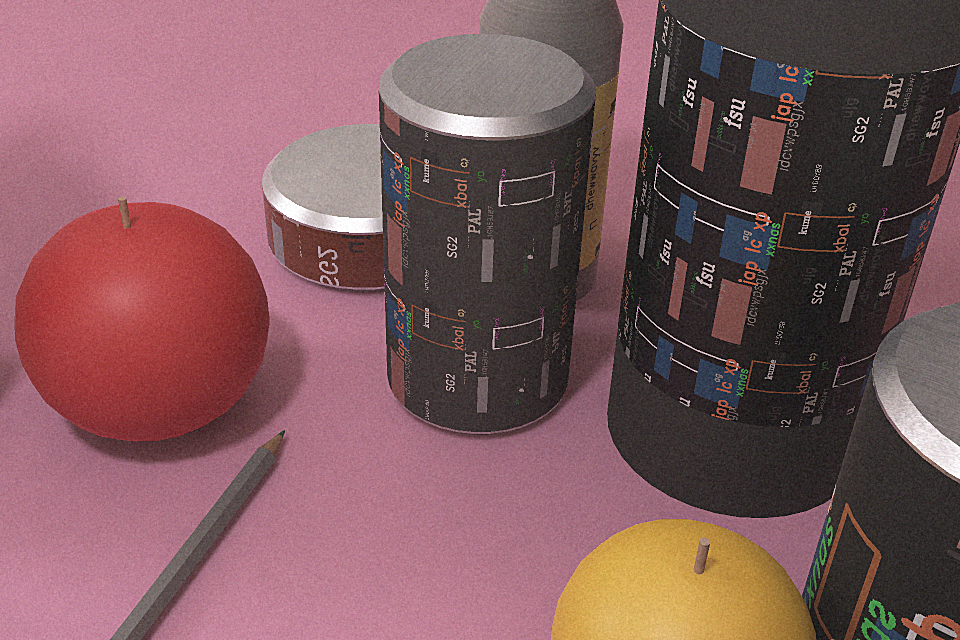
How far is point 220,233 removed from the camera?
0.38 meters

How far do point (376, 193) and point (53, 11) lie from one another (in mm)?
333

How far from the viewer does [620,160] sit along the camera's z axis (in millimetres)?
553

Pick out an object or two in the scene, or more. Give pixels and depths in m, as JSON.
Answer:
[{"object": "can", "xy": [482, 226], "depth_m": 0.341}]

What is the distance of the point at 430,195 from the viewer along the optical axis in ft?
1.11

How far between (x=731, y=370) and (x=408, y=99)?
12.3cm

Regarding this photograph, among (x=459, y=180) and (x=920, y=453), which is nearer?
(x=920, y=453)

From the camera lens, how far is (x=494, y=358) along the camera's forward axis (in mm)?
372

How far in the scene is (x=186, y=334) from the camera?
349 mm

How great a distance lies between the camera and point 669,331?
0.34 m

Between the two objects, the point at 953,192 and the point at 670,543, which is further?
the point at 953,192

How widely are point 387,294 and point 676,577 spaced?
6.04 inches

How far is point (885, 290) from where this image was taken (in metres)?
0.32

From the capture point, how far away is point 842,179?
11.54 inches

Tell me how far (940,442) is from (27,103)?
49.3cm

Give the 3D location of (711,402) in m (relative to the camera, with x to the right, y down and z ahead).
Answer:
(0.070, 0.025, 0.346)

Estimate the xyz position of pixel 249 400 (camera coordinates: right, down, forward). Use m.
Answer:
(-0.082, 0.029, 0.408)

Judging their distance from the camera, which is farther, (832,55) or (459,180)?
(459,180)
